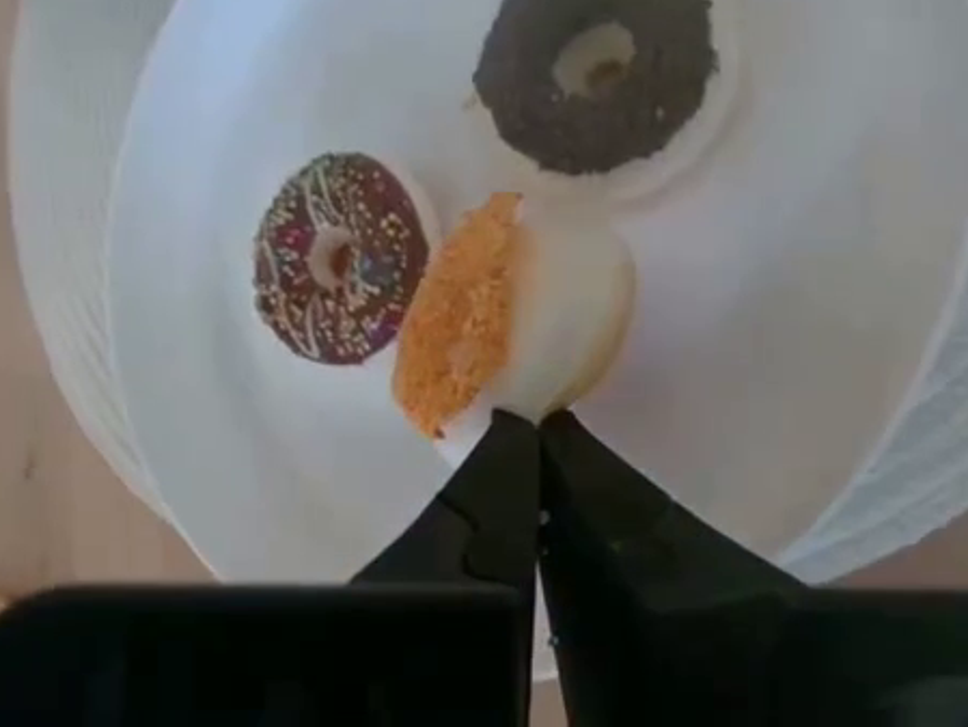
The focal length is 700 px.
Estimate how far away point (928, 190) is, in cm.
10.3
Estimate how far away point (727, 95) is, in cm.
12.3
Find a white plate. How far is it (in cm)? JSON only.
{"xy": [796, 244], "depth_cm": 12.2}
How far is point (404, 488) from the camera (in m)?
0.149
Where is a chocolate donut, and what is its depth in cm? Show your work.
Position in the image: (339, 238)
Edges: (296, 352), (379, 162)
Span in pixels = √((379 − 296)² + (352 − 162)²) = 207 px
Real span ≈ 4.5 cm
Distance from the camera = focal length × real span ÷ span in pixels = 700 × 4.5 ÷ 207 = 15.2 cm
